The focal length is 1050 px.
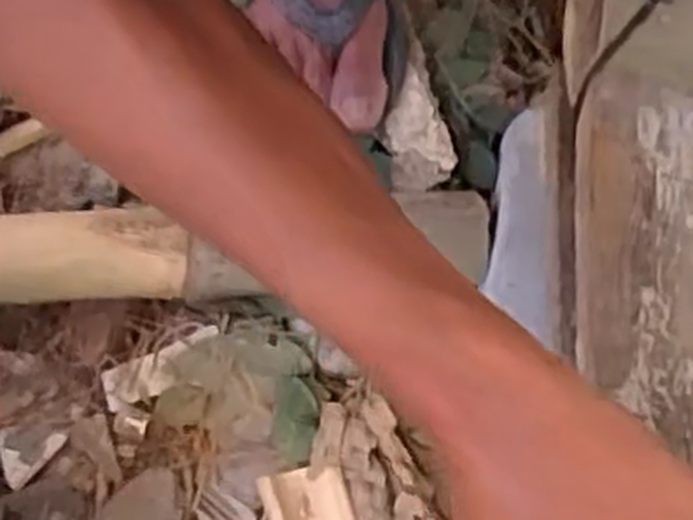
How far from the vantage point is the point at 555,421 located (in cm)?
29.2

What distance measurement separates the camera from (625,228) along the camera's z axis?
1.505 ft

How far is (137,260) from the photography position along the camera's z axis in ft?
1.92

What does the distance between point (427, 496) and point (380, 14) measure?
287 millimetres

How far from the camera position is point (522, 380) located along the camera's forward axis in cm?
29.6

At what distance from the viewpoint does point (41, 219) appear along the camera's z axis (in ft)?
1.96

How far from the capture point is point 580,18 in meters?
0.52

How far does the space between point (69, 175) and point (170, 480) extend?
0.20m

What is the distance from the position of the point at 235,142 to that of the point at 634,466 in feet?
0.48

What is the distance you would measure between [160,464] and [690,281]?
12.70 inches

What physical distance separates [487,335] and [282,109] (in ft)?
0.32

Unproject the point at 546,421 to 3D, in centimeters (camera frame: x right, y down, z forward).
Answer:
(5.5, 4.5, 29.2)

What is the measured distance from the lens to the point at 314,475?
611 millimetres

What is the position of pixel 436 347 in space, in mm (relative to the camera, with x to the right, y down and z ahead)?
(25, 25, 301)

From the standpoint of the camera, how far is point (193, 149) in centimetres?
32.4

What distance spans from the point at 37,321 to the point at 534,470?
0.42m

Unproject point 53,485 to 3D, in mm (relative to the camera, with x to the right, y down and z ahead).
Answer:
(-173, 134, 609)

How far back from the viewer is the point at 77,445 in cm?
61.5
